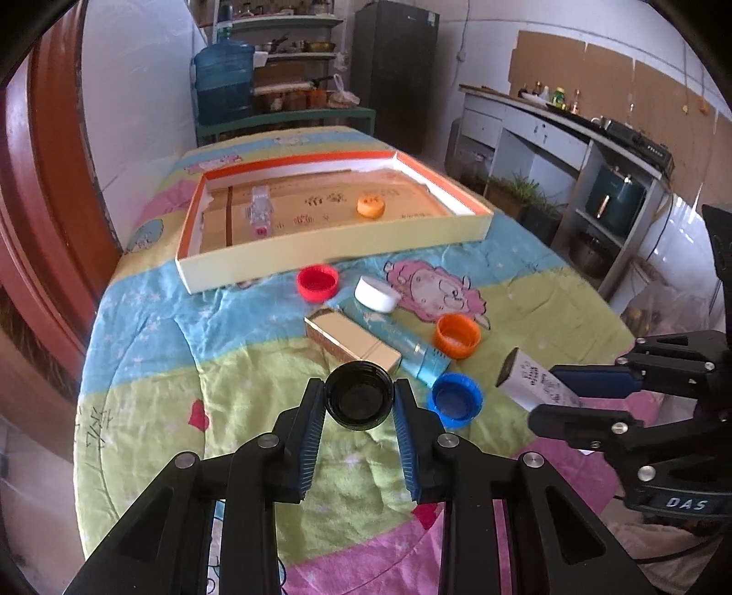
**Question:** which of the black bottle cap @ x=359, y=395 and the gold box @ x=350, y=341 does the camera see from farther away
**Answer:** The gold box is further.

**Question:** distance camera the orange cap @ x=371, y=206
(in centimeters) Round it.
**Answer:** That's 28 cm.

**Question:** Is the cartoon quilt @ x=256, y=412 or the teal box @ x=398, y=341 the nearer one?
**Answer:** The cartoon quilt is the nearer one.

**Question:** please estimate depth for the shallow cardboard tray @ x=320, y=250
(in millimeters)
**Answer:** Looks like 219 mm.

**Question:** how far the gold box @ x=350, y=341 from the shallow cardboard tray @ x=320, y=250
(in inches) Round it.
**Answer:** approx 4 in

